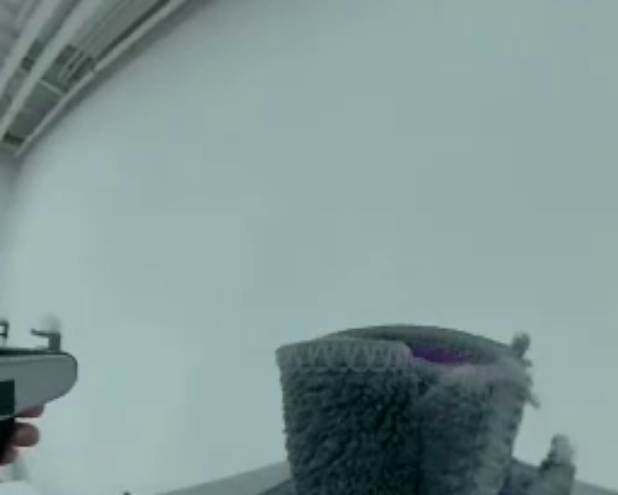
Prompt: For this image, determine the depth of the spot at (232, 368). (Unit: cm) Use a full sentence.
Response: Relative to the camera, the spot at (232, 368) sits at a depth of 77.9 centimeters.

Prompt: How far away does the spot at (73, 317) sit from the point where this was shot, in cm? Tell me briefly.
Response: The spot at (73, 317) is at a depth of 138.9 centimeters.

Prompt: Compute the depth of the spot at (358, 73) in camera coordinates. (Unit: cm) Use a full sentence.
Response: The range from the camera to the spot at (358, 73) is 80.8 centimeters.

Prompt: Given 26 centimeters, is the spot at (452, 223) nearer the camera than that? True or false?
Response: False

Prompt: Range to the spot at (522, 68), in cm? Use a full sentence.
Response: The distance between the lens and the spot at (522, 68) is 57.0 centimeters.

Prompt: Would the spot at (481, 170) be more than 30 centimeters from the camera in this shot? True or false?
Response: True

Prompt: How far is the spot at (216, 252) from me, looking through this camera, in cm? Use a full sentence.
Response: From the look of it, the spot at (216, 252) is 91.6 centimeters from the camera.

Prompt: If I drew a straight line from the spot at (522, 68) to the spot at (216, 252), how long would it be, in cm? Use a full sentence.
Response: The direct distance between the spot at (522, 68) and the spot at (216, 252) works out to 78.6 centimeters.

